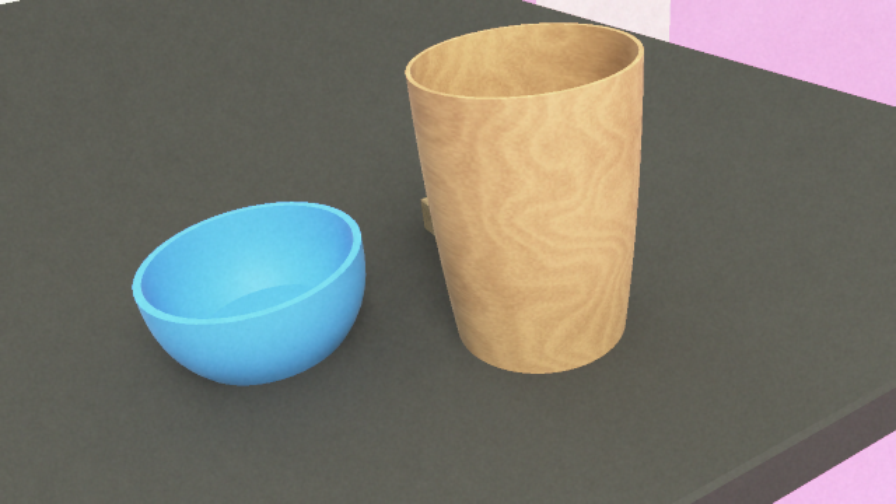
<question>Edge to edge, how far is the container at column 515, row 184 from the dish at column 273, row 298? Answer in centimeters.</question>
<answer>3</answer>
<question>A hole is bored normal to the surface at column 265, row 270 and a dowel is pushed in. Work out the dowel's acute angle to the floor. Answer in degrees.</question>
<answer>27</answer>
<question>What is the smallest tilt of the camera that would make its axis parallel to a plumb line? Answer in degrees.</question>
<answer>59</answer>
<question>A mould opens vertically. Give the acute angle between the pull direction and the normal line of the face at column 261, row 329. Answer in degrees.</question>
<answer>88</answer>
